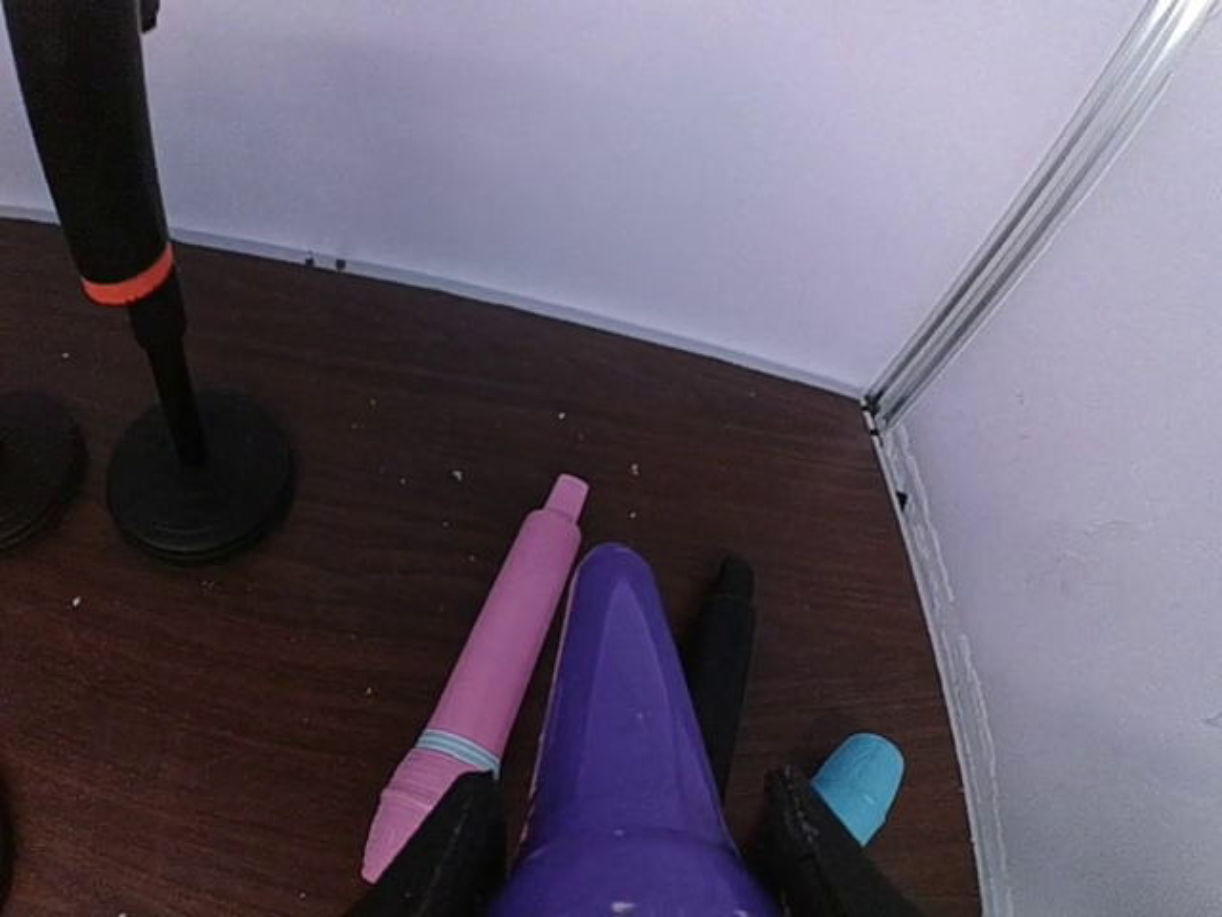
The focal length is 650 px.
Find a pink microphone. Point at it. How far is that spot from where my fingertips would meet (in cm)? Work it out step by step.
Where the fingertips would meet: pixel (630, 800), depth ≈ 9.2 cm
Pink microphone: pixel (464, 740), depth ≈ 24.0 cm
Forward = object depth − fingertip depth = 24.0 − 9.2 = 14.8 cm
Right of the fingertips ≈ -6.4 cm
Down from the fingertips ≈ 6.1 cm
Total distance = √(forward² + right² + down²) = √(14.8² + (-6.4)² + 6.1²) = 17.2 cm
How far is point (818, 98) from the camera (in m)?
0.381
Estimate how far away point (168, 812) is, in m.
0.201
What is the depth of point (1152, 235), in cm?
32.7
